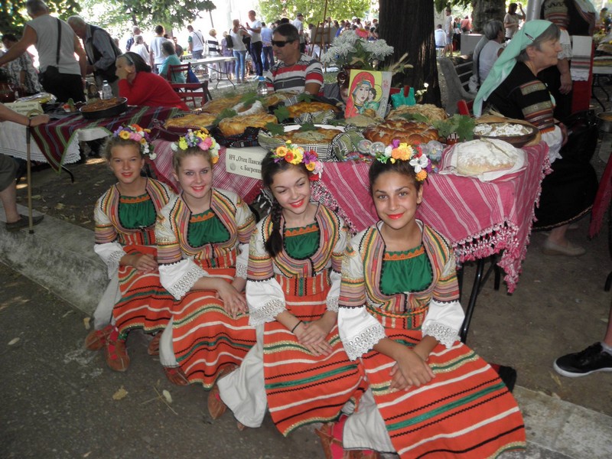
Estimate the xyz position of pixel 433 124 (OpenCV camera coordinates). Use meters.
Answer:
(0.79, -0.66, 2.87)

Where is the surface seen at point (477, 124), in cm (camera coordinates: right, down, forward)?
(107, -65, 286)

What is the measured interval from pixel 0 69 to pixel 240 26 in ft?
37.8

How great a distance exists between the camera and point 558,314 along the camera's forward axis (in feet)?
11.0

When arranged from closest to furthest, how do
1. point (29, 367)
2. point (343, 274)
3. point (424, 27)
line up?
point (343, 274), point (29, 367), point (424, 27)

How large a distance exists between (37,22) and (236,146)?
5413mm

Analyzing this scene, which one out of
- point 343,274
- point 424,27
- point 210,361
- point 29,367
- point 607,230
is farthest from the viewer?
point 424,27

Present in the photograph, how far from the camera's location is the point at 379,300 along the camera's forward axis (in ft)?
7.67

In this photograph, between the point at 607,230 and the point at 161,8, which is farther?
the point at 161,8

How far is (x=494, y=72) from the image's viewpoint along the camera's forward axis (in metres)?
3.64

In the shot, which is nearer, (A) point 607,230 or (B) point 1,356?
(B) point 1,356

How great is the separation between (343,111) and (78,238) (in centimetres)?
293

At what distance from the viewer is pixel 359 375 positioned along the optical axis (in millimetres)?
2295

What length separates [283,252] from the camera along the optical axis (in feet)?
8.54

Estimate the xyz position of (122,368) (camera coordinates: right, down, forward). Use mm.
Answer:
(-1243, 938, 3109)

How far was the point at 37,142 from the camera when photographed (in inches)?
186

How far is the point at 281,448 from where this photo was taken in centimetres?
248

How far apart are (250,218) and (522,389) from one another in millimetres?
1899

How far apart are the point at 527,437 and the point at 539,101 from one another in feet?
7.40

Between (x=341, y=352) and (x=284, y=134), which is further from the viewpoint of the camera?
(x=284, y=134)

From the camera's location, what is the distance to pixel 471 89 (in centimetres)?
685

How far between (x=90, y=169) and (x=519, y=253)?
705 cm

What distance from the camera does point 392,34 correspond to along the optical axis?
655 centimetres
